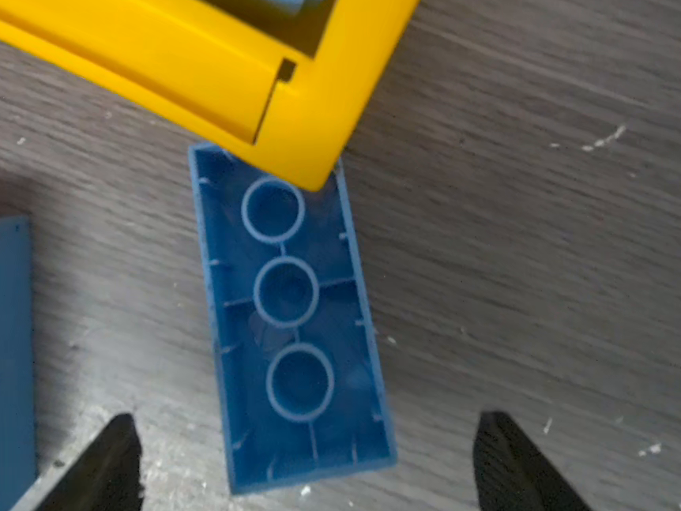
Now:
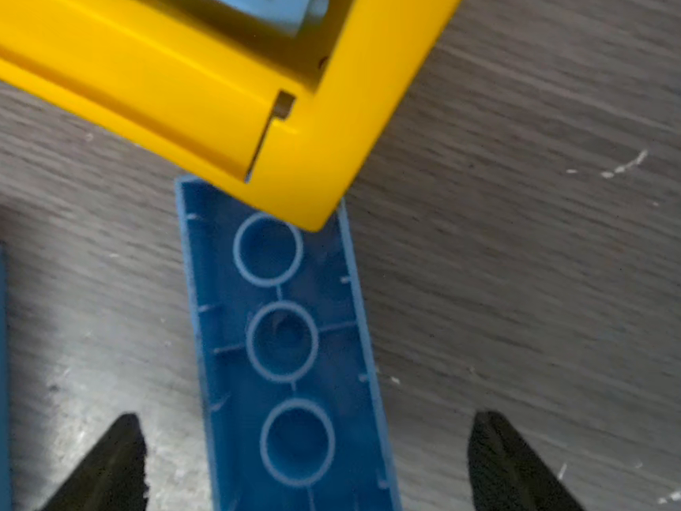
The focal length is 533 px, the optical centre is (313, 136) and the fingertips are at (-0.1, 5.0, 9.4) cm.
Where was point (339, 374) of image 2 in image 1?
[338, 325]
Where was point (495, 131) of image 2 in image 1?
[484, 108]
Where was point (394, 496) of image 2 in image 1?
[388, 429]
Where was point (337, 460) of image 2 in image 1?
[336, 396]
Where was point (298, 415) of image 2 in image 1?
[300, 357]
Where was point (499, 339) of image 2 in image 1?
[488, 301]
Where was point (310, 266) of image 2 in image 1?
[311, 227]
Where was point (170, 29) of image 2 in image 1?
[185, 6]
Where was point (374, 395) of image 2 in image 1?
[370, 340]
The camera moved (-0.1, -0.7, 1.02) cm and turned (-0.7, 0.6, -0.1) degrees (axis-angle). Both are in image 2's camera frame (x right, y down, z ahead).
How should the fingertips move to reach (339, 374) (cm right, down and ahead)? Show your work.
In image 1: (338, 325)
Lens distortion: small
Corrected for the turn = (338, 325) rotated by (0.7, -0.6, 0.1) degrees = (332, 318)
Disparity in y = 318 − 374 = -56 px
Pixels from centre = 318 − 136 = 182 px
Depth = (focal length × move down − pixels from centre × move ahead) ÷ disparity = (533 × (-0.7) − 182 × 1.02) ÷ (-56) = (-373.1 − 185.64) ÷ (-56) = -558.74 ÷ (-56) = 10.0 cm
Right of the camera ≈ 0.5 cm
Down from the camera ≈ 4.2 cm
Offset = (right, down, depth) − fingertips = (0.5, 4.2, 10.0) − (-0.1, 5.0, 9.4) = (0.6, -0.8, 0.6) cm
Is that point where the fingertips would close? maybe
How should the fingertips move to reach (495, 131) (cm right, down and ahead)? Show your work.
In image 1: (484, 108)
Lens distortion: small
Corrected for the turn = (484, 108) rotated by (0.7, -0.6, 0.1) degrees = (478, 102)
Disparity in y = 102 − 131 = -29 px
Pixels from centre = 102 − 136 = -34 px
Depth = (focal length × move down − pixels from centre × move ahead) ÷ disparity = (533 × (-0.7) − (-34) × 1.02) ÷ (-29) = (-373.1 − (-34.68)) ÷ (-29) = -338.42 ÷ (-29) = 11.7 cm
Right of the camera = (x − centre x) × depth ÷ focal length = (495 − 313) × 11.7 ÷ 533 = 4.0 cm
Down from the camera = (y − centre y) × depth ÷ focal length = (131 − 136) × 11.7 ÷ 533 = -0.1 cm
Offset = (right, down, depth) − fingertips = (4.0, -0.1, 11.7) − (-0.1, 5.0, 9.4) = (4.1, -5.1, 2.3) cm
Is that point where the fingertips would close? no
